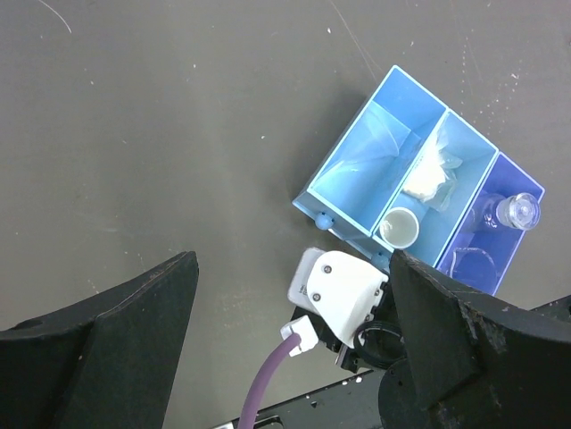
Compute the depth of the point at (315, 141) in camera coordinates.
40.4 cm.
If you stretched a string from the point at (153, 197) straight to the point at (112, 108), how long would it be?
10.0 cm.
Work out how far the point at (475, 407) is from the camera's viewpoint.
7.9 cm.
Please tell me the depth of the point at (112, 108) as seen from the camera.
35.6 cm.
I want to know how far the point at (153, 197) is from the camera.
35.8 cm.
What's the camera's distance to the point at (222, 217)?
37.3 cm.
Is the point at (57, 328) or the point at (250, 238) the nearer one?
The point at (57, 328).
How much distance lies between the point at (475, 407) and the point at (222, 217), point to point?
31.8 cm.
